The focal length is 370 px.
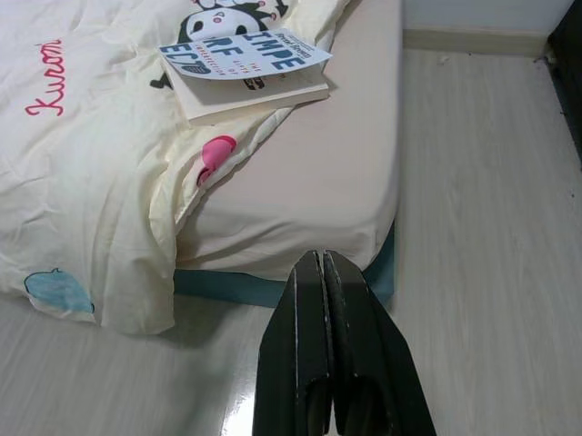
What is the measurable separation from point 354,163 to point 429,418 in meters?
0.425

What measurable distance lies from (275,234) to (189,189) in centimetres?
11.2

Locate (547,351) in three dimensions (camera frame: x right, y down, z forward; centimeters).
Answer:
(48.0, 25.5, 70.1)

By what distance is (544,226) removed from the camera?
2.740 feet

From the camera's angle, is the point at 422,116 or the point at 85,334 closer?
the point at 85,334

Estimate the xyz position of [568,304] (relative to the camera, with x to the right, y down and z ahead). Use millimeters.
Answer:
(552, 179, 744)

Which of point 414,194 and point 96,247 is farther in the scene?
point 414,194

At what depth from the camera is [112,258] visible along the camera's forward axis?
1.400 ft

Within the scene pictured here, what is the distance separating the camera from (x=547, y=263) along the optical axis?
79.1 centimetres

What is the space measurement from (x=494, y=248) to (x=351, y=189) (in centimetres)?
52.9

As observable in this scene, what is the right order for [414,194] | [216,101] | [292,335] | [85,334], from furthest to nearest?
[414,194]
[85,334]
[216,101]
[292,335]

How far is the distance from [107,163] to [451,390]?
669 mm

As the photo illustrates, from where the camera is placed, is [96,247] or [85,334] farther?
[85,334]

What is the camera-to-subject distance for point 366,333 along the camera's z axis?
0.074 meters

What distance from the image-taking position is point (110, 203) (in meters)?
0.404

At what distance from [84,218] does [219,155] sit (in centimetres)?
16.3

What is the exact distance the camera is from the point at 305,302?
0.082m

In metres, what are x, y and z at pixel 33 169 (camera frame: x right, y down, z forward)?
(-0.283, -0.050, 0.411)

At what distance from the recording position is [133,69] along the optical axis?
48.8 cm

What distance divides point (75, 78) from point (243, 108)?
209 millimetres

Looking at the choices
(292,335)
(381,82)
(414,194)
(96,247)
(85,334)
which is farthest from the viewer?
(414,194)

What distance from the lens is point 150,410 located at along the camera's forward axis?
68.9 centimetres

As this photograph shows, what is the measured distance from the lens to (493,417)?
648 millimetres
